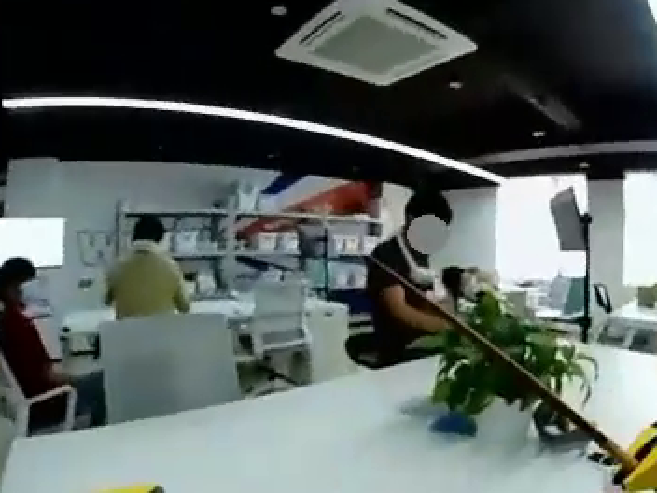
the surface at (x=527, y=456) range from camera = 690 mm
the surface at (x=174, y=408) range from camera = 1104 mm
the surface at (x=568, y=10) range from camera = 1850 mm
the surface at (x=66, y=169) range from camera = 4582 mm
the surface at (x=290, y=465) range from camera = 738 mm
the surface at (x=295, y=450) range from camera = 801 mm
